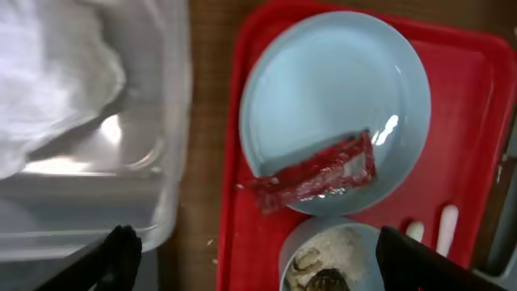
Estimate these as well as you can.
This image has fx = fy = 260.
- A hand reaching in from which edge of the photo is less likely to knock the crumpled white napkin located at column 48, row 81, left or right?
(1) left (2) right
- (2)
- Imagine wiping the image blank with a sideways stroke beginning at the right border. Does the crumpled white napkin located at column 48, row 81 vanish ahead of the centre point?
(1) yes (2) no
- (2)
